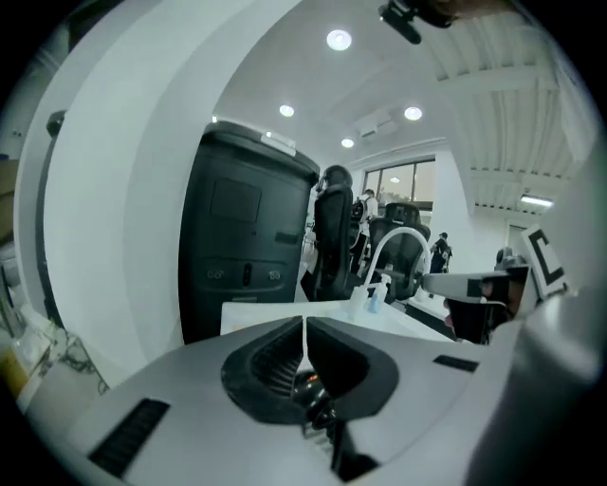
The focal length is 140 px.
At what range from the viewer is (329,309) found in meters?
0.496

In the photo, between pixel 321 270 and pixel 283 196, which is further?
pixel 321 270

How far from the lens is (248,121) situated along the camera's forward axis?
4.917 m

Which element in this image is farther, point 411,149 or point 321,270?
point 411,149

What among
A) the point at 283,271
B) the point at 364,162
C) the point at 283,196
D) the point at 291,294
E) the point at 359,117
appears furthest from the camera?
the point at 364,162

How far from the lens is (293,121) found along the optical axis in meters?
4.957

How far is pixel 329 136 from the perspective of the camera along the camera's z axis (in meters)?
5.534

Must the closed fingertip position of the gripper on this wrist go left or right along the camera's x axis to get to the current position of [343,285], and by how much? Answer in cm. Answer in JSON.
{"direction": "right", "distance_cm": 21.2}

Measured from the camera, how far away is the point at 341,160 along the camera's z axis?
6818 mm

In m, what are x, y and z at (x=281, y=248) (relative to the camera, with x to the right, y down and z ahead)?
(-0.092, 0.014, 0.584)

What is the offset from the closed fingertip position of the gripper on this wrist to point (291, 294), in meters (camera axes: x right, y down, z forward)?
(-0.067, 0.197, 0.582)

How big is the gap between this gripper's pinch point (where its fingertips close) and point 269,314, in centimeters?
34.2

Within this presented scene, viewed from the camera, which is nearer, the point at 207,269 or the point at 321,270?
the point at 207,269

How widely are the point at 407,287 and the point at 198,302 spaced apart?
1.455 meters

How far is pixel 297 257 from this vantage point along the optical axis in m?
0.659

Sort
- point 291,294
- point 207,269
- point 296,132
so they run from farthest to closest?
1. point 296,132
2. point 291,294
3. point 207,269

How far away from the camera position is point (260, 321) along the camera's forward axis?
1.181 ft

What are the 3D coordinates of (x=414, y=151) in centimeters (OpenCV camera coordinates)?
(450.8, -378.7, 428.8)

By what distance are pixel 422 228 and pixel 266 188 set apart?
1.199m

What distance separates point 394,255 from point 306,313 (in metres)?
1.063

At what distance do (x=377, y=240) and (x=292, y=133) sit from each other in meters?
6.852

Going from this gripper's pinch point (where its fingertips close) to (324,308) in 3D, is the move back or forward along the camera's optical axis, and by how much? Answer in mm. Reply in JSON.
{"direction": "forward", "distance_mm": 392}

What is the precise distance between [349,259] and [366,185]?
297.00 inches

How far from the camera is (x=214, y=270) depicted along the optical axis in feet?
1.453

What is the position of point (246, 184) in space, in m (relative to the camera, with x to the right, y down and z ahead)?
(-0.196, -0.207, 0.450)

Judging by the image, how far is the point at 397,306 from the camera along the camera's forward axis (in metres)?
1.067

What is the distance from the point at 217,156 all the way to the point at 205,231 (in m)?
0.249
